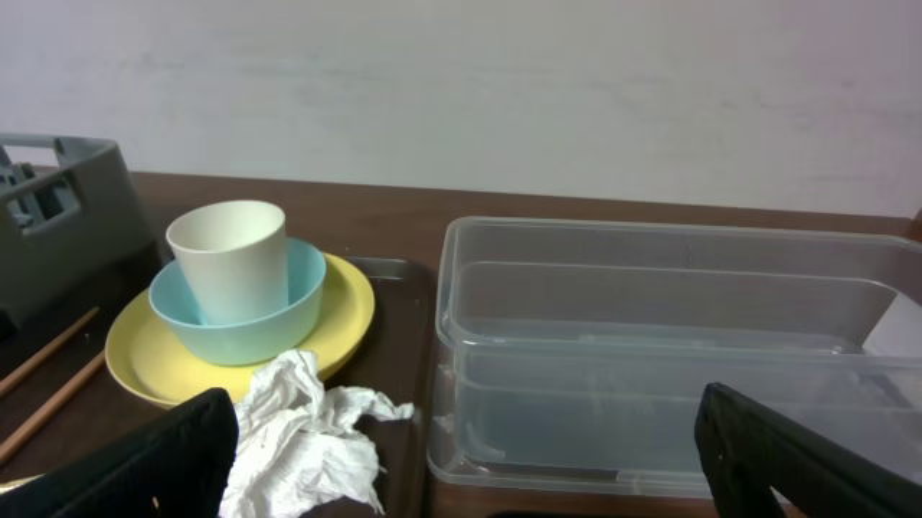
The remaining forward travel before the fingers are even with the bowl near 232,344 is 17.6 cm.
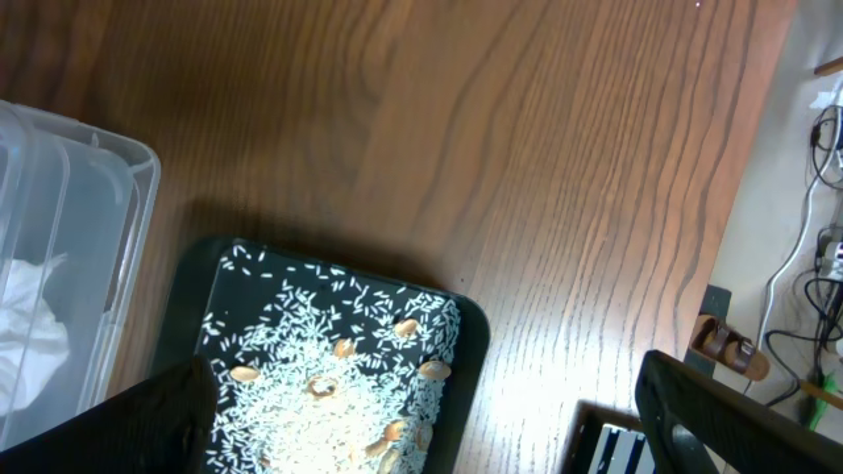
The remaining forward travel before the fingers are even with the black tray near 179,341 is 15.0 cm.
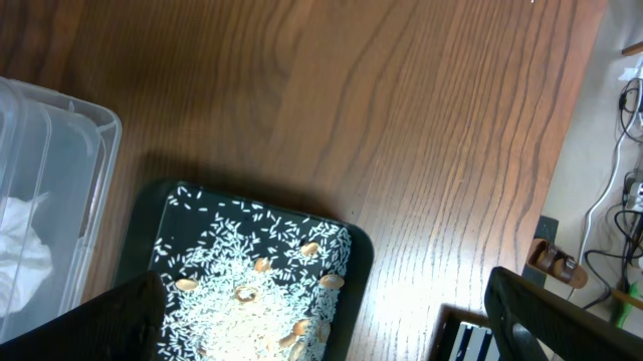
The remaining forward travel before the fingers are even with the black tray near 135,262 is 14.9 cm.
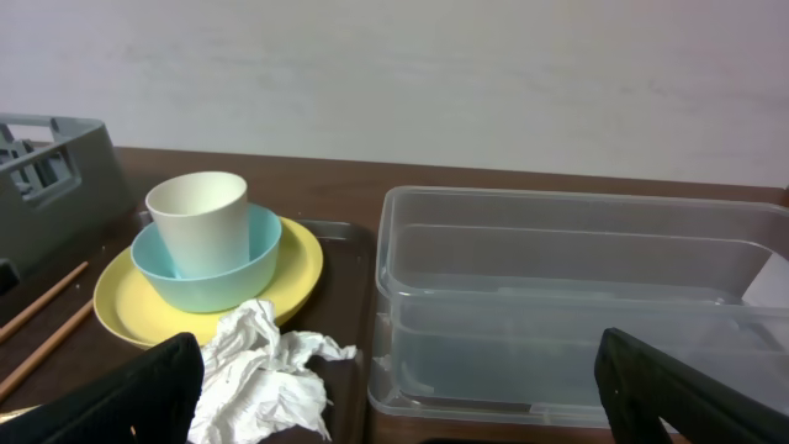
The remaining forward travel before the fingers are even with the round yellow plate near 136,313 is 18.1 cm.
